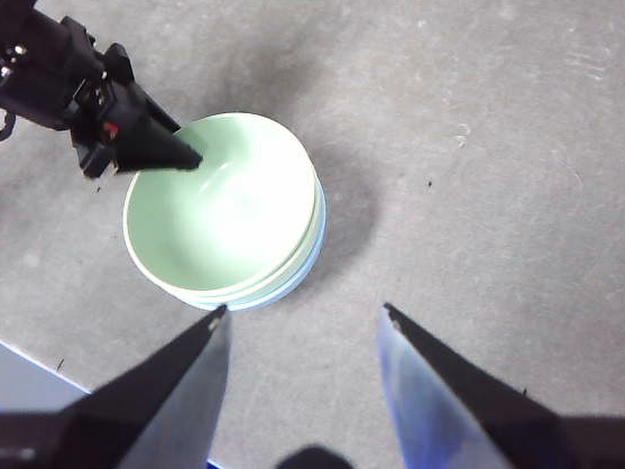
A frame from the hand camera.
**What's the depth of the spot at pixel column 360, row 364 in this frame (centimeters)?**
It's about 36.5 centimeters away.

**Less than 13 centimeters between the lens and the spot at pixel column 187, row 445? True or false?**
true

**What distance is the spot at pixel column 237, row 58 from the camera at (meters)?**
Somewhere near 0.499 meters.

